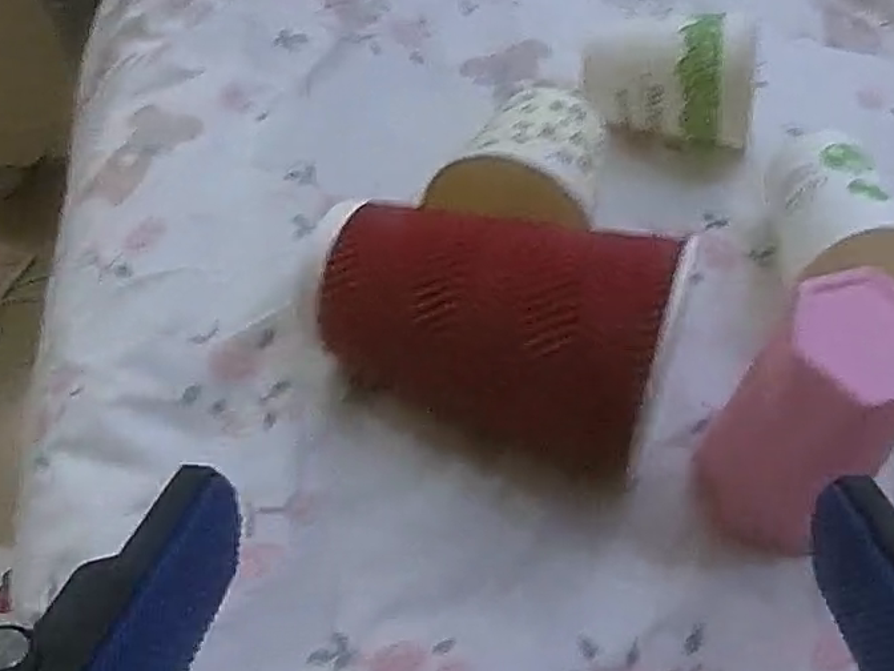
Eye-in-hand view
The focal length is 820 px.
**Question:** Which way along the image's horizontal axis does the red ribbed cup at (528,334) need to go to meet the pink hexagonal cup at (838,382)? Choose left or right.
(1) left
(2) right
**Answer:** 2

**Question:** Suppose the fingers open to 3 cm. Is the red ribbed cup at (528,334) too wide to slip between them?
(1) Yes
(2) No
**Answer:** 1

